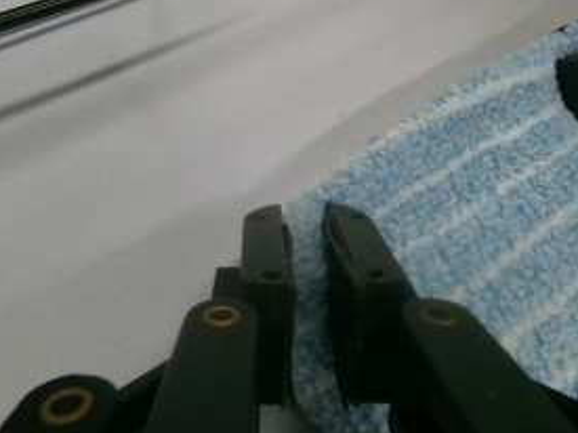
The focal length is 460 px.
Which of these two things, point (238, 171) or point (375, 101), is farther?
point (375, 101)

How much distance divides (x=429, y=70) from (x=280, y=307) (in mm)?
122

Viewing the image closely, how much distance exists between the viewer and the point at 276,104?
0.139m

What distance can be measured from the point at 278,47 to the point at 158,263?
0.083 m

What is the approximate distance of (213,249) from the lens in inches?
4.48

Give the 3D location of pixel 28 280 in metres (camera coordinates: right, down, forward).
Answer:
(-0.059, 0.014, 0.099)

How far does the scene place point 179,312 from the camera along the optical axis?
0.105 metres

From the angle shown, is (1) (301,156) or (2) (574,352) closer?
(2) (574,352)

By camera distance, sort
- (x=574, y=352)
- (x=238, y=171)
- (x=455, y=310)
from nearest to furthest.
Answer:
(x=455, y=310) → (x=574, y=352) → (x=238, y=171)

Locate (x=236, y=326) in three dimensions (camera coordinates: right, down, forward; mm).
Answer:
(-8, 16, 65)

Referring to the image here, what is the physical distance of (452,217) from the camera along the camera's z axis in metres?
0.098

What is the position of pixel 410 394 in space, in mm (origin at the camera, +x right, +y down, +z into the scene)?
(18, 26, 68)

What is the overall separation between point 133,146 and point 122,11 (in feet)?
0.163

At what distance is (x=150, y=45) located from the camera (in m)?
0.136

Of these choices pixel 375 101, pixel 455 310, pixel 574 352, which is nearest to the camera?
pixel 455 310

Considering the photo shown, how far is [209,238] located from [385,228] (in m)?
0.044

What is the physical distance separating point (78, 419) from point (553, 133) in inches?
4.71

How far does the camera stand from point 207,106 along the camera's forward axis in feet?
0.432

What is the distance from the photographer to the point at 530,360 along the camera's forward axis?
90 millimetres

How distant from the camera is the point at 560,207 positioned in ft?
0.343

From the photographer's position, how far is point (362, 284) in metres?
0.072

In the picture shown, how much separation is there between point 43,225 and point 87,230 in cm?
1.0

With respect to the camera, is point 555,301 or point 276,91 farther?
point 276,91
